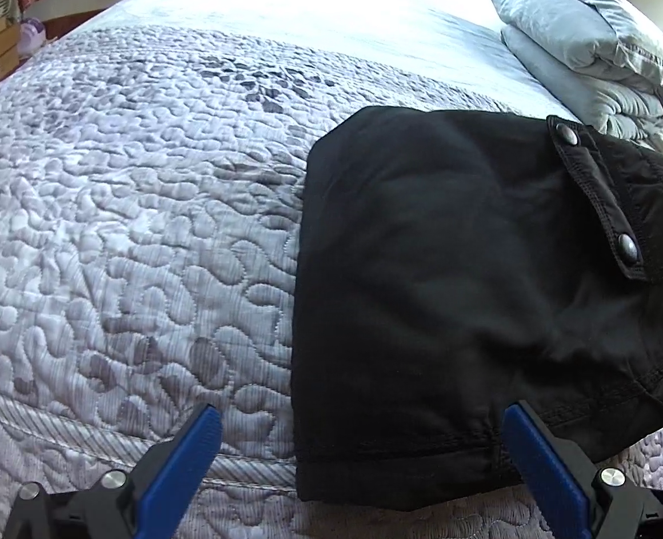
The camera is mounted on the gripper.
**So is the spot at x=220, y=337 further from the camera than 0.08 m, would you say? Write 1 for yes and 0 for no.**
1

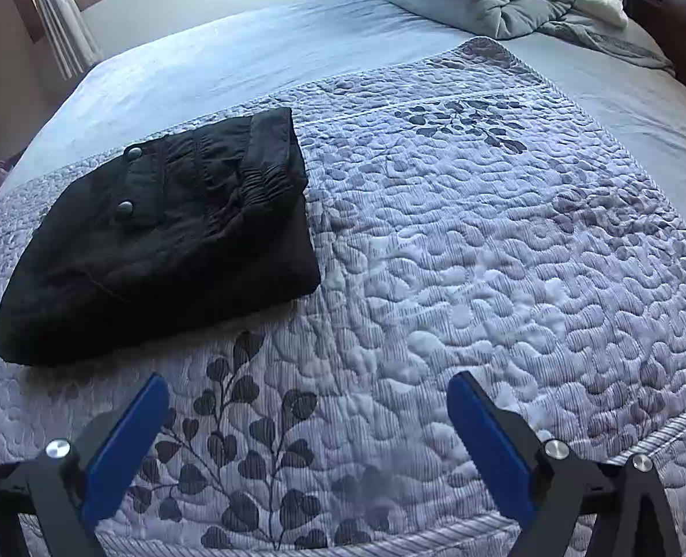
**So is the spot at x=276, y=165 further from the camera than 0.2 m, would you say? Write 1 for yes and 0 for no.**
1

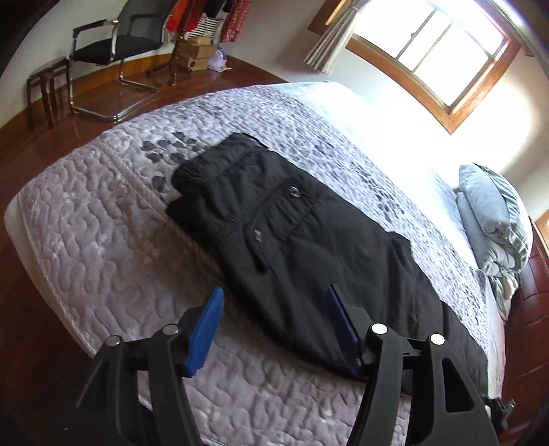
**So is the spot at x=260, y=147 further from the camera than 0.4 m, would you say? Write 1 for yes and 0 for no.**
0

